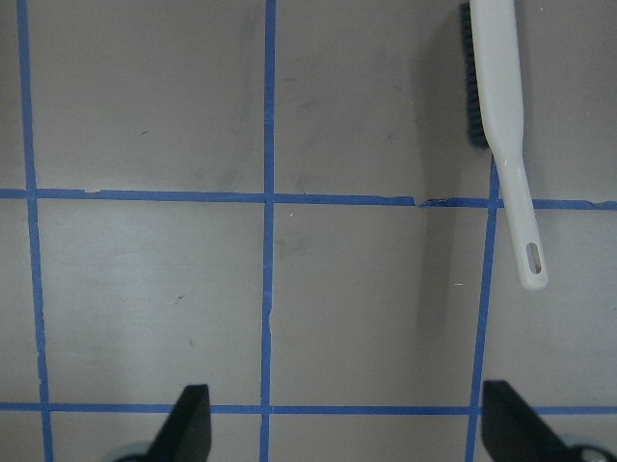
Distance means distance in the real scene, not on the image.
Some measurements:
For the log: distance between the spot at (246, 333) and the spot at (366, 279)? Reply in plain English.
Around 14.5 cm.
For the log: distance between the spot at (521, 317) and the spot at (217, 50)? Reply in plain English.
Around 43.3 cm.
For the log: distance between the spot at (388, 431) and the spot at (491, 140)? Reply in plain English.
Around 34.2 cm.
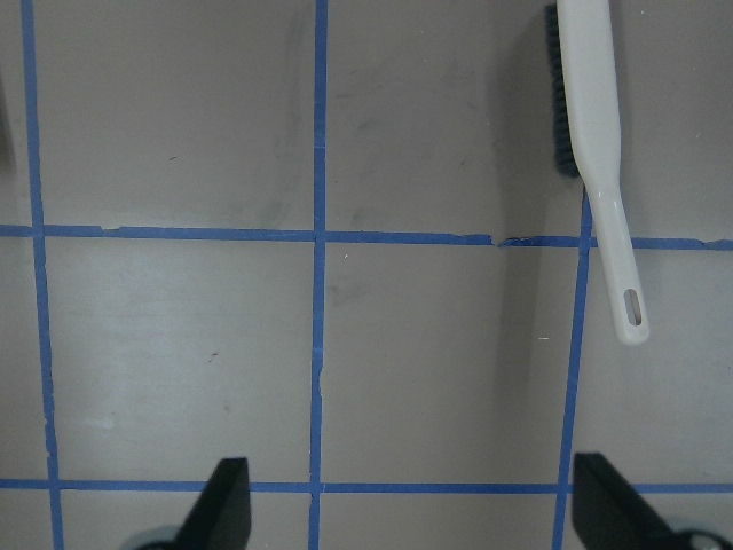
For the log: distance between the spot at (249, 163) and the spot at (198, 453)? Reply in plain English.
Around 27.3 cm.
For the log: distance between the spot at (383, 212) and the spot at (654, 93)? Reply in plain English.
Around 25.9 cm.
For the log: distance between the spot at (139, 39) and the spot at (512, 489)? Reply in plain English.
Around 52.8 cm.
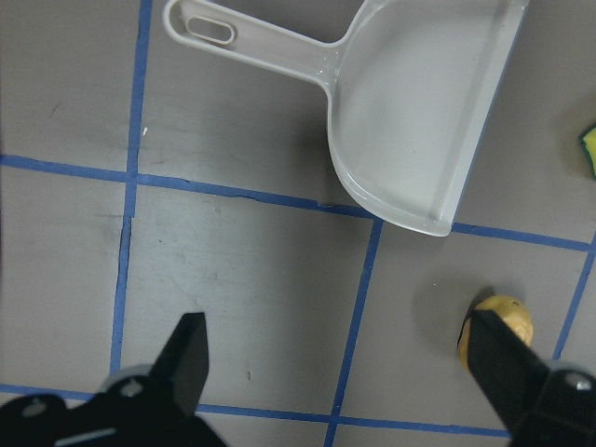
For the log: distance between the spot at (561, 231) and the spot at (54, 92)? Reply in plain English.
Around 51.7 cm.
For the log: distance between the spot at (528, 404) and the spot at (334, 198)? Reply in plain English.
Around 33.4 cm.
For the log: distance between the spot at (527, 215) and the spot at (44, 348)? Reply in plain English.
Around 50.9 cm.
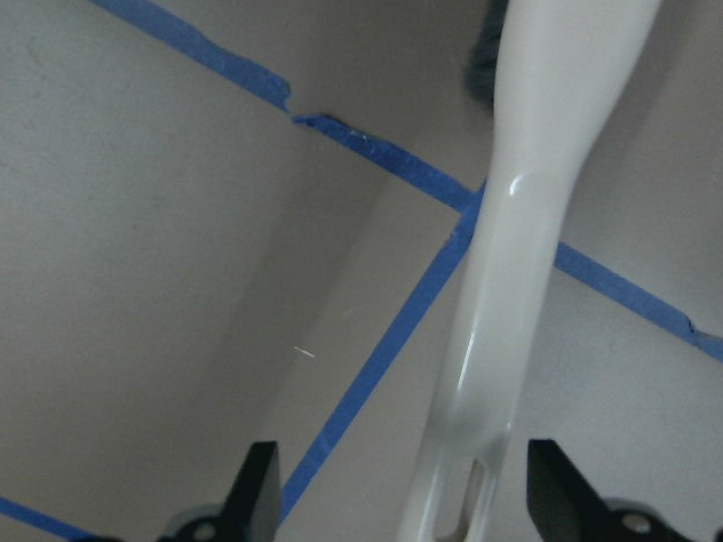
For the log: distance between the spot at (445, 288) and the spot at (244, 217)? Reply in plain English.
Around 8.7 cm.
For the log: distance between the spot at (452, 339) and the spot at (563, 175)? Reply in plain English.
Around 5.3 cm.
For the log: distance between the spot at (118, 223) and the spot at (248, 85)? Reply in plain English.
Around 7.6 cm.
